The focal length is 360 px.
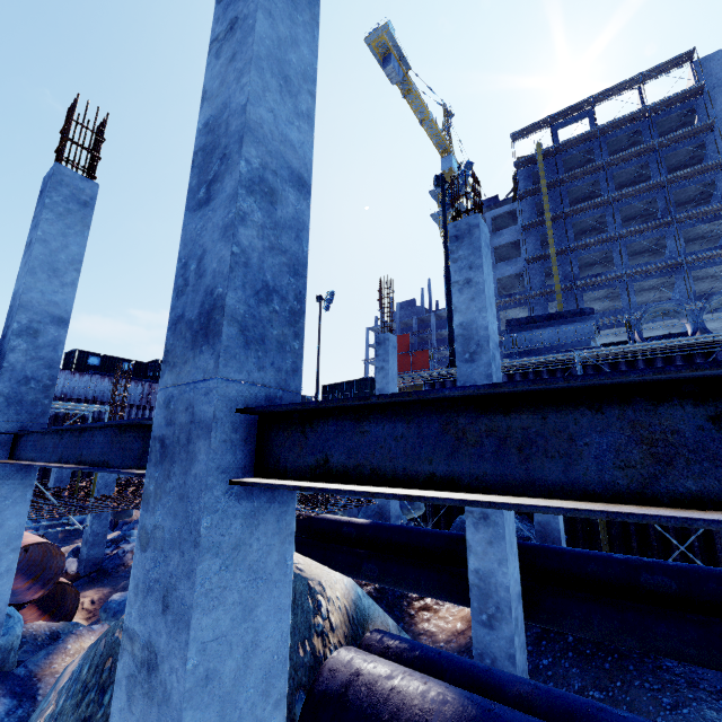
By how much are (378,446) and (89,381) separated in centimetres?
3458

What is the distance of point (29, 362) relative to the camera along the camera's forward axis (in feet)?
16.6

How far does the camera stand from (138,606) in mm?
1832

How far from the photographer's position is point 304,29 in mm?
2896

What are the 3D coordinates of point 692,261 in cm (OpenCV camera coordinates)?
(2726, -822, 2972)

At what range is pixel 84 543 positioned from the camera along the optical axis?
13523mm

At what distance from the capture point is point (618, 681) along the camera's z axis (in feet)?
19.9

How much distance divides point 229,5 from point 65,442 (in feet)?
13.7

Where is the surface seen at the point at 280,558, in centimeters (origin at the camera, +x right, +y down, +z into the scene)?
(-45, 110, 200)

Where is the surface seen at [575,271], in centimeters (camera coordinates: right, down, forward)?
(2162, -902, 3631)

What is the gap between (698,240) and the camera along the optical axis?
3434cm

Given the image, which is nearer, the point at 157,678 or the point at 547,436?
the point at 547,436

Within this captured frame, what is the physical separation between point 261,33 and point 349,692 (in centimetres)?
478

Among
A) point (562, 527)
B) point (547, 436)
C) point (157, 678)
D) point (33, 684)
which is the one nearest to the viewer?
point (547, 436)

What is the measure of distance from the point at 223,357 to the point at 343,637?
3886 mm

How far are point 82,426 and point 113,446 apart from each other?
0.41 metres

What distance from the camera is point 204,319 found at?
2029 mm

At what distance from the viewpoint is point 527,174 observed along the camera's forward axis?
41375mm

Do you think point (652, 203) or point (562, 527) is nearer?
point (562, 527)

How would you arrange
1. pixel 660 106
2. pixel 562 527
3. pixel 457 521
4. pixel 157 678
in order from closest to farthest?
pixel 157 678
pixel 562 527
pixel 457 521
pixel 660 106

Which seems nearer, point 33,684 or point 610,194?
point 33,684

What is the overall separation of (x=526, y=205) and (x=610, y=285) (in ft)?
43.3

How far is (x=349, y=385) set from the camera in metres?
31.7
